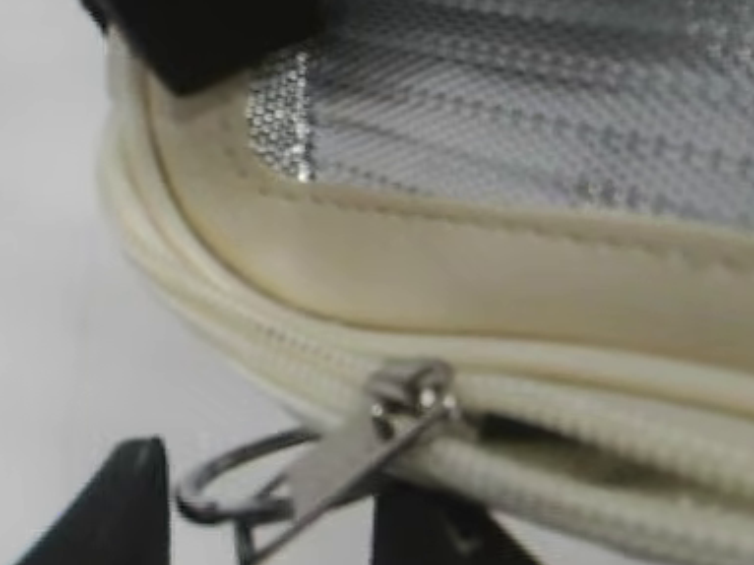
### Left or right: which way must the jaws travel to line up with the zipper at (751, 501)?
right

